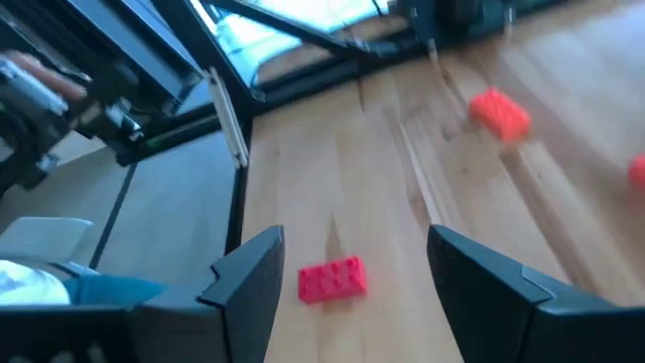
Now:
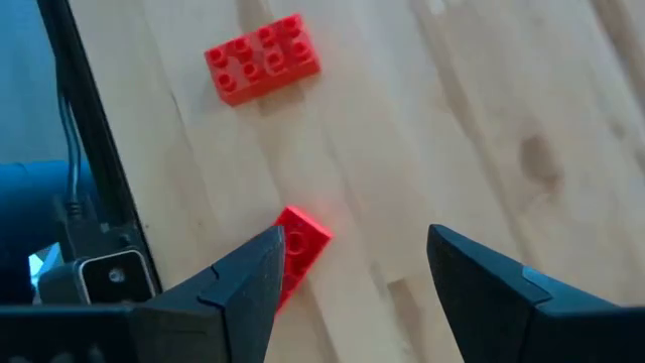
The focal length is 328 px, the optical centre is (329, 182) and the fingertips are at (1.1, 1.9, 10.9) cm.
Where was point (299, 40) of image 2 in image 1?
[354, 274]
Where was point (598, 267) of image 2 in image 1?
out of view
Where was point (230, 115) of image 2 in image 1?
[304, 310]
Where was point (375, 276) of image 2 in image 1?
out of view
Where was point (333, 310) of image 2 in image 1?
out of view
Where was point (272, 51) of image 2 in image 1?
[336, 277]
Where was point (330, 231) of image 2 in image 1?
out of view
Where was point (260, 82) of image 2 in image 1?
[326, 293]
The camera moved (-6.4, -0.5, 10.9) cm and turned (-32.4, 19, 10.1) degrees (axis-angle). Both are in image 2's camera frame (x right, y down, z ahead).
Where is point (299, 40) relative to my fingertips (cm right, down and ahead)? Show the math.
Same point in image 1: (354, 274)
Lens distortion: small
With the camera's turn undone = (354, 274) rotated by (32.4, -19, -10.1) degrees = (240, 87)
Shift in x = 240 - 299 = -59 px
Pixels from centre = 240 - 329 = -89 px
Depth = (focal length * move right - pixels from centre * move ahead) / shift = (328 * (-6.4) - (-89) * 10.9) / (-59) = (-2099.2 - (-970.1)) / (-59) = -1129.1 / (-59) = 19.1 cm
Right of the camera = (x - centre x) * depth / focal length = (299 - 329) * 19.1 / 328 = -1.7 cm
Down from the camera = (y - centre y) * depth / focal length = (40 - 182) * 19.1 / 328 = -8.3 cm
From the fingertips = (right, down, depth) - fingertips = (-1.7, -8.3, 19.1) - (1.1, 1.9, 10.9) = (-2.8, -10.2, 8.2) cm
Between the fingers? no
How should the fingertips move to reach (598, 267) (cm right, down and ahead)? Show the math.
Same point in image 1: out of view, so can't triangulate
Depth ≈ 18.8 cm
Right of the camera ≈ 15.6 cm
Down from the camera ≈ 5.0 cm
From the fingertips = (right, down, depth) - fingertips = (15.6, 5.0, 18.8) - (1.1, 1.9, 10.9) = (14.5, 3.1, 7.9) cm
Between the fingers? no
